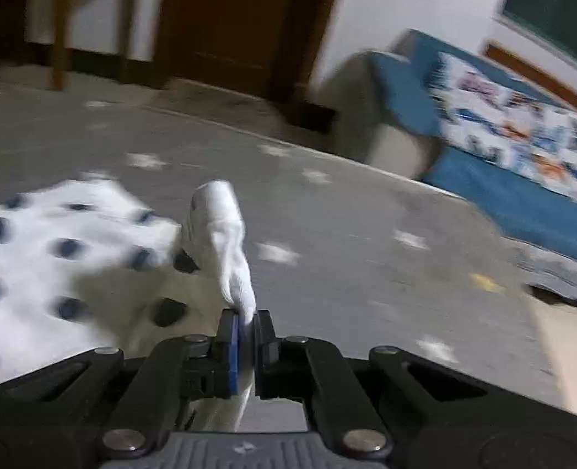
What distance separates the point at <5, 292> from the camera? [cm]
It's 19.4 cm away.
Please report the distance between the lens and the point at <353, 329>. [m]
0.273 m from the camera.
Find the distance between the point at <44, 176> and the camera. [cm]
Its depth is about 29.6 cm.
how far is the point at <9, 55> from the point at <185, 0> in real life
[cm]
They're about 114.4 cm apart.
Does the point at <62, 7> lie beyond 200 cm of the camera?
Nope.
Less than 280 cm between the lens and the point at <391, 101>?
Yep.
